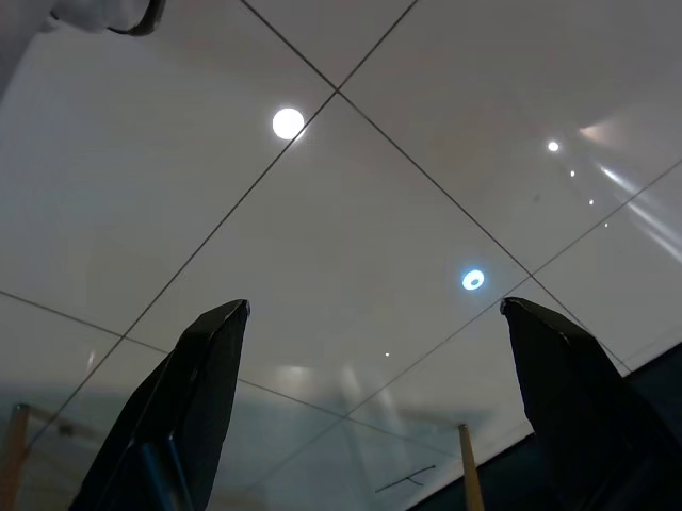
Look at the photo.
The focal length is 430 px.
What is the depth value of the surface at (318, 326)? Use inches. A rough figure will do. 34 in.
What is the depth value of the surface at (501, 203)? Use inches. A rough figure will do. 32 in.
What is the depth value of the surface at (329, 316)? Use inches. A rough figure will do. 34 in.
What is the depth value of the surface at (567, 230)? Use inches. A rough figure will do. 33 in.
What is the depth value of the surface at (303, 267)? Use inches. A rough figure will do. 31 in.
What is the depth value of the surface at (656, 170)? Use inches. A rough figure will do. 31 in.
